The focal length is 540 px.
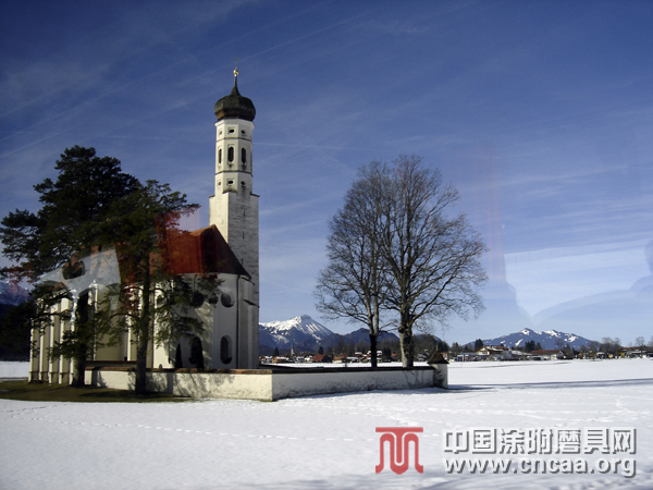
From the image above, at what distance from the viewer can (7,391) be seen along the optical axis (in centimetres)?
3238

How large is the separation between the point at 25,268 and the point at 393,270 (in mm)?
22154

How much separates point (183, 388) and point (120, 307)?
5.11 metres

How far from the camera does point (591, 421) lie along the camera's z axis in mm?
15266

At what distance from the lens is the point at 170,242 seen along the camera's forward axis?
27.4 meters

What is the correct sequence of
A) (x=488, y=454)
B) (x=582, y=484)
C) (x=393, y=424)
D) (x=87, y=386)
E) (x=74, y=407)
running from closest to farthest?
1. (x=582, y=484)
2. (x=488, y=454)
3. (x=393, y=424)
4. (x=74, y=407)
5. (x=87, y=386)

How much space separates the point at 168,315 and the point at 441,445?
58.0 ft

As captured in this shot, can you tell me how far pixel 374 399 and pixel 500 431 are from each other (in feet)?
33.0

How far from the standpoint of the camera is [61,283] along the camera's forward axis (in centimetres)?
3170

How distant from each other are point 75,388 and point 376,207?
20135 mm

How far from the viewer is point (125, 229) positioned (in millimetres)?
26609

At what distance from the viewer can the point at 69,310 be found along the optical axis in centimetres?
3022

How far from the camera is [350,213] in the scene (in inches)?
1238

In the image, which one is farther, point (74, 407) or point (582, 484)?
point (74, 407)

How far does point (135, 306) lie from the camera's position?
2709cm

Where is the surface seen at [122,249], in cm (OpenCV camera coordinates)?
(-1009, 24, 2669)

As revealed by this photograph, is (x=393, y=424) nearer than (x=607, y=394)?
Yes

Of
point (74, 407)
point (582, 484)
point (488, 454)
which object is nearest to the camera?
point (582, 484)

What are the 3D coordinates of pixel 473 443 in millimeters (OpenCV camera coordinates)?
(3313, 4463, 12125)

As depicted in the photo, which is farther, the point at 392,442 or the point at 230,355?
the point at 230,355

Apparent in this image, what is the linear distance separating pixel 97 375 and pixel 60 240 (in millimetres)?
8205

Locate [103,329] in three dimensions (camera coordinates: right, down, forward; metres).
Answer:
(-10.84, 4.11, 26.28)

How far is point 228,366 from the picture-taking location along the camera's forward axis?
113 ft
